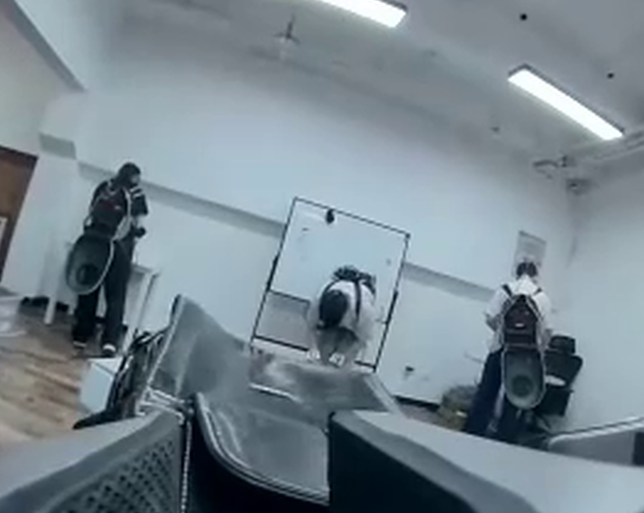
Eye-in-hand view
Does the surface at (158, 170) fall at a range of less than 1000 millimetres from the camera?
nope
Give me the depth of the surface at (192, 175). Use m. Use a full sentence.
The range from the camera to the surface at (192, 175) is 3.31 metres.
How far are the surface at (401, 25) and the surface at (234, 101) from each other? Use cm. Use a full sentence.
The estimated distance from the surface at (234, 101) to the surface at (401, 25) is 173 centimetres.
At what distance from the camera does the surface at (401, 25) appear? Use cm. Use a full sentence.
In camera coordinates, the surface at (401, 25) has a depth of 296 centimetres.
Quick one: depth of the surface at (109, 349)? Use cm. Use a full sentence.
The surface at (109, 349) is at a depth of 248 centimetres.
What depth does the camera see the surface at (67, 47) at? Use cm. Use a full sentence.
From where the picture was taken, the surface at (67, 47) is about 232 centimetres away.
